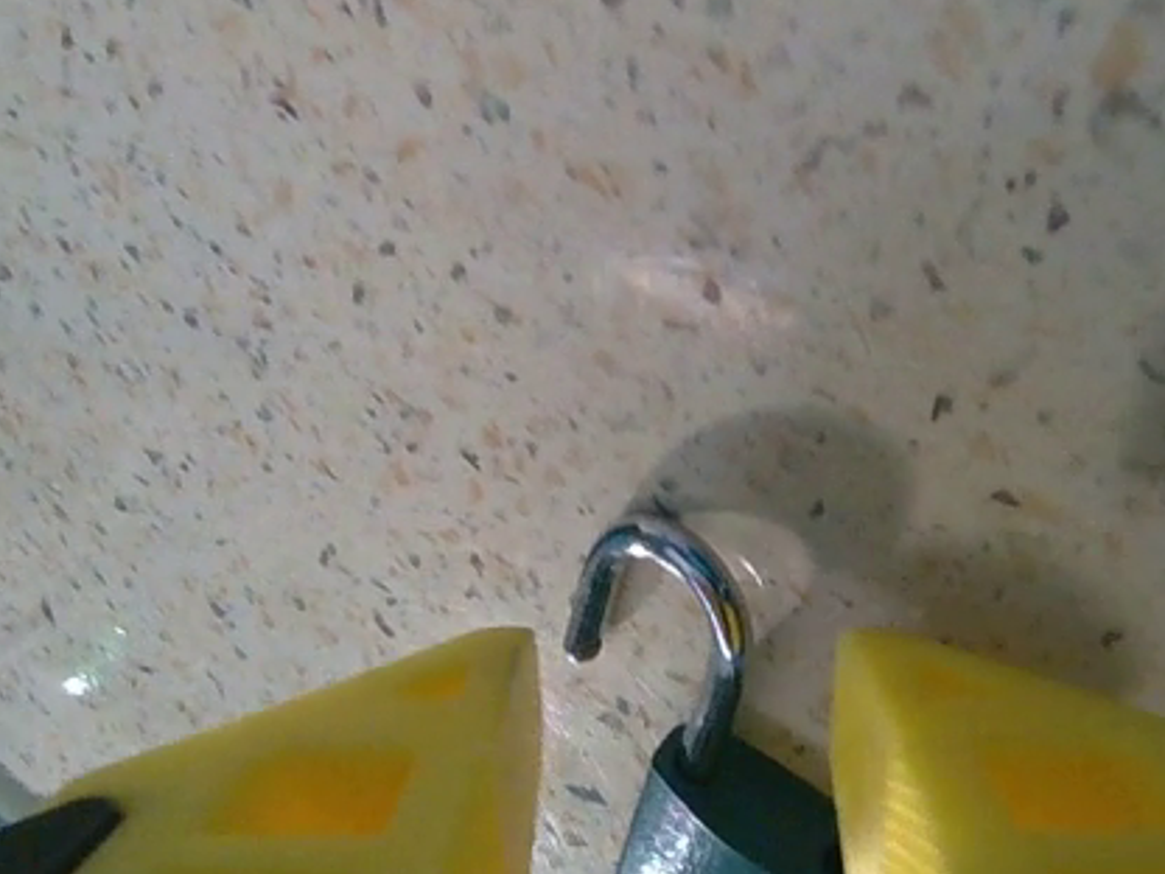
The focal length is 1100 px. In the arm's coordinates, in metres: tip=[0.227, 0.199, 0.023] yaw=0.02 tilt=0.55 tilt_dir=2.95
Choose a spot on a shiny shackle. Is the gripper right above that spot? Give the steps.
Shiny shackle: at (695, 609)
Spot straight below the gripper: (770, 583)
Gap right in the picture ≈ -0.009 m
Gap up in the picture ≈ -0.007 m
Picture right, in the arm's axes = (cos(yaw), sin(yaw)) = (cos(0.02), sin(0.02)) = (1.000, 0.020)
Picture up, in the arm's axes = (-sin(yaw), cos(yaw)) = (-0.020, 1.000)
Move = gap right · picture right + gap up · picture up = -0.009 · (1.000, 0.020) + (-0.007) · (-0.020, 1.000) = (-0.009, -0.007) m
New position = tip + move = (0.227, 0.199) + (-0.009, -0.007) = (0.218, 0.192) m
Distance to move = √((-0.009)² + (-0.007)²) = 0.011 m
Lined up (within 0.02 m)? 0.011 < 0.02, so yes
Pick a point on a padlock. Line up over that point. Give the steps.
Padlock: at (729, 841)
Spot straight below the gripper: (770, 583)
Gap right in the picture ≈ -0.001 m
Gap up in the picture ≈ -0.026 m
Picture right, in the arm's axes = (cos(yaw), sin(yaw)) = (cos(0.02), sin(0.02)) = (1.000, 0.020)
Picture up, in the arm's axes = (-sin(yaw), cos(yaw)) = (-0.020, 1.000)
Move = gap right · picture right + gap up · picture up = -0.001 · (1.000, 0.020) + (-0.026) · (-0.020, 1.000) = (0.000, -0.026) m
New position = tip + move = (0.227, 0.199) + (0.000, -0.026) = (0.227, 0.173) m
Distance to move = √(0.000² + (-0.026)²) = 0.026 m
Lined up already (within 0.02 m)? 0.026 ≥ 0.02, so no
